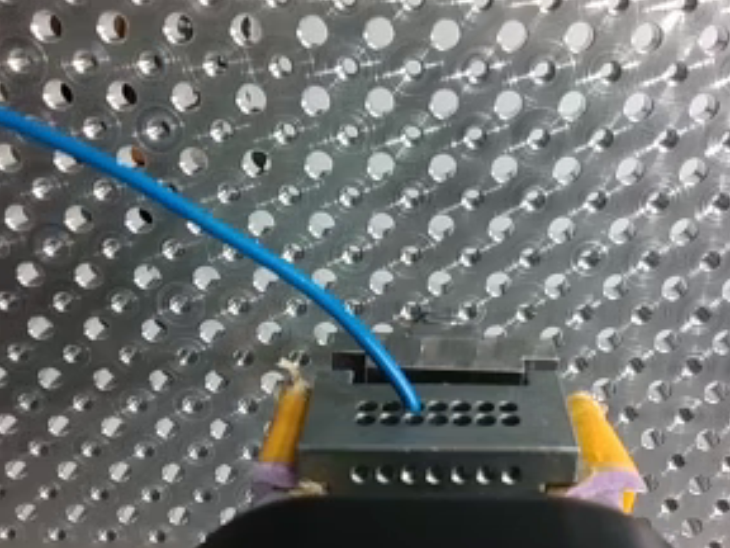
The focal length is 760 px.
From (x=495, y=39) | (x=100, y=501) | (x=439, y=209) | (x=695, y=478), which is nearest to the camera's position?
(x=495, y=39)

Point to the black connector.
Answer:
(434,424)

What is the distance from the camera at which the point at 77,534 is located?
0.313m

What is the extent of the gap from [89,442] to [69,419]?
0.038 ft

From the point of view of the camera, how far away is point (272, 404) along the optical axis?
0.934ft

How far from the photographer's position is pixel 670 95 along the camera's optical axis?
23.2cm

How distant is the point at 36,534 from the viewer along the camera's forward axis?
314 mm

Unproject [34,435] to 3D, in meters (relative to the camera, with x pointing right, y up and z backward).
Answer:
(-0.123, -0.061, -0.297)

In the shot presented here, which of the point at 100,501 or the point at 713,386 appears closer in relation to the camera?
the point at 713,386

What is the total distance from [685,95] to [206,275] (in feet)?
0.548

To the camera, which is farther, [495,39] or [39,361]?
[39,361]

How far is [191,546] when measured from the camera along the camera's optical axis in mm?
311

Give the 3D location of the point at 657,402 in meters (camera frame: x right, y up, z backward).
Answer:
(0.107, -0.047, -0.270)

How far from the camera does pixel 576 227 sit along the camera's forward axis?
9.83 inches

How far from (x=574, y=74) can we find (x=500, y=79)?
0.074 feet

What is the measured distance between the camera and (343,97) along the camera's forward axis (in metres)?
0.242

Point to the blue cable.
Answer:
(143,183)

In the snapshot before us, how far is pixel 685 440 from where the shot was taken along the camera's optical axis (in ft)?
0.901

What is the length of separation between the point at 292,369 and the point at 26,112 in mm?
119
